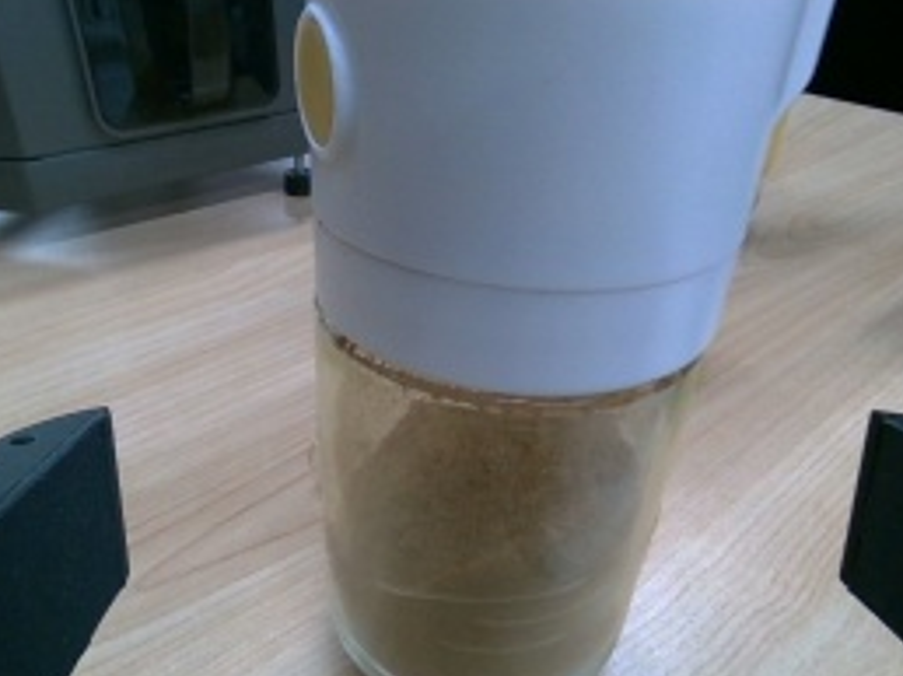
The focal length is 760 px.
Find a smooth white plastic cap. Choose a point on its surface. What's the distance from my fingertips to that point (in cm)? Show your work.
Where the fingertips would meet: at (481, 433), depth ≈ 11.2 cm
Smooth white plastic cap: at (544, 103), depth ≈ 8.2 cm
Ahead = object depth - fingertip depth = 8.2 - 11.2 = -3.0 cm
Right of the fingertips ≈ 0.4 cm
Down from the fingertips ≈ -3.7 cm
Total distance = √(ahead² + right² + down²) = √((-3.0)² + 0.4² + (-3.7)²) = 4.8 cm
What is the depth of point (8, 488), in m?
0.073
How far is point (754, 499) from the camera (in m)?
0.209
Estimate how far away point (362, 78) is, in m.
0.088
